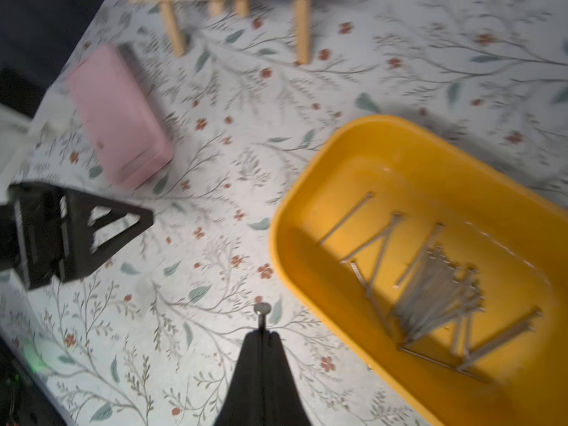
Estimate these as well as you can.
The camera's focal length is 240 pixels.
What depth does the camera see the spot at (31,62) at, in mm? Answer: 337 millimeters.
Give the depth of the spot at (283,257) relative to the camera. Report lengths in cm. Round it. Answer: 22 centimeters.
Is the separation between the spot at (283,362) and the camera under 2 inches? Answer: No.
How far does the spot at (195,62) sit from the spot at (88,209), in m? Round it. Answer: 0.25 meters.
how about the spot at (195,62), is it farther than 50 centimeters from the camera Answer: No.
